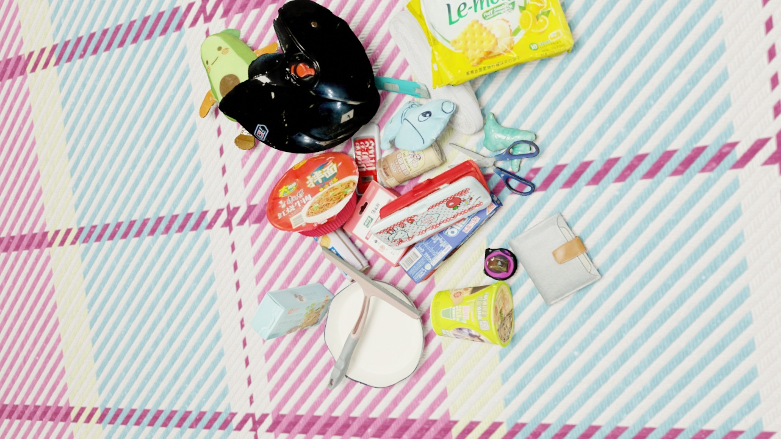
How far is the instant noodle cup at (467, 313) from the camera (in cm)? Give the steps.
Endpoints: (430, 313), (514, 313)
True size ≈ 14.5 cm
Size in pixels = 514 - 430 = 84 px
Focal length ≈ 560 px
Distance = focal length × true size / size in pixels = 560 × 14.5 / 84 = 96.7 cm
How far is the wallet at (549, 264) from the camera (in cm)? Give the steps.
Endpoints: (534, 225), (576, 291)
True size ≈ 13.2 cm
Size in pixels = √((576 - 534)² + (291 - 225)²) = 78 px
Distance = focal length × true size / size in pixels = 560 × 13.2 / 78 = 94.8 cm
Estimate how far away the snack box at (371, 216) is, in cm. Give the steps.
Endpoints: (354, 210), (409, 247)
True size ≈ 12.3 cm
Size in pixels = √((409 - 354)² + (247 - 210)²) = 66 px
Distance = focal length × true size / size in pixels = 560 × 12.3 / 66 = 104.4 cm
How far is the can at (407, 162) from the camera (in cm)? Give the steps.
Endpoints: (377, 177), (440, 147)
True size ≈ 12.6 cm
Size in pixels = √((440 - 377)² + (177 - 147)²) = 70 px
Distance = focal length × true size / size in pixels = 560 × 12.6 / 70 = 100.8 cm
